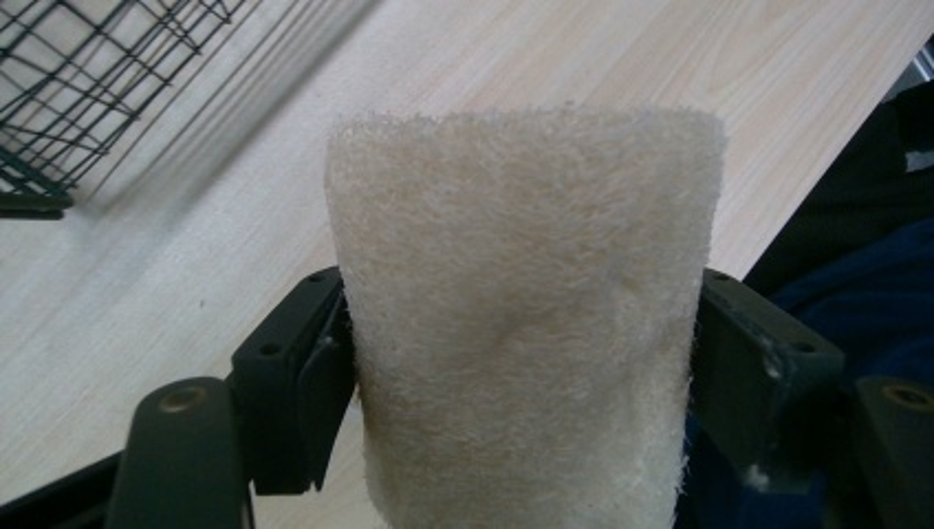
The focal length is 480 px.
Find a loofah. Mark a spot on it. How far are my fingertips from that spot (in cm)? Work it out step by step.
Where the fingertips would meet: at (508, 296), depth ≈ 11.4 cm
Loofah: at (520, 219), depth ≈ 6.3 cm
Ahead = object depth - fingertip depth = 6.3 - 11.4 = -5.1 cm
Right of the fingertips ≈ -0.2 cm
Down from the fingertips ≈ -1.3 cm
Total distance = √(ahead² + right² + down²) = √((-5.1)² + (-0.2)² + (-1.3)²) = 5.3 cm
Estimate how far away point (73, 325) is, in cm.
14.7
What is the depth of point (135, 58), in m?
0.142
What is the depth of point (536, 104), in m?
0.181
